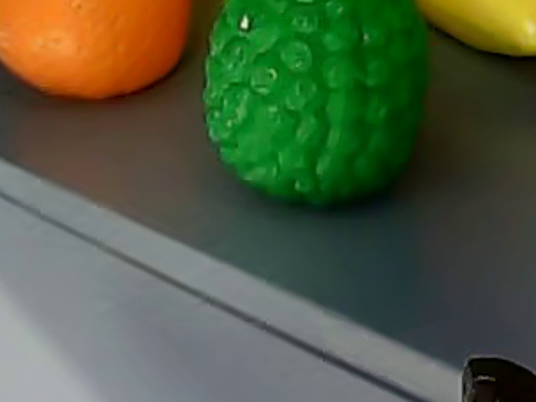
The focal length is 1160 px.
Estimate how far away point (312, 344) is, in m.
0.205
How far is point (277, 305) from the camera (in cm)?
20.6
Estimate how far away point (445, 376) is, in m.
0.184
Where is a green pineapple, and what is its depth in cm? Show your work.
Position in the image: (316, 66)
Edges: (224, 5), (413, 5)
Size in the image = 413 - 224 = 189 px
Real size: about 3.4 cm
Depth = focal length * real size / size in the image = 1160 * 3.4 / 189 = 20.9 cm
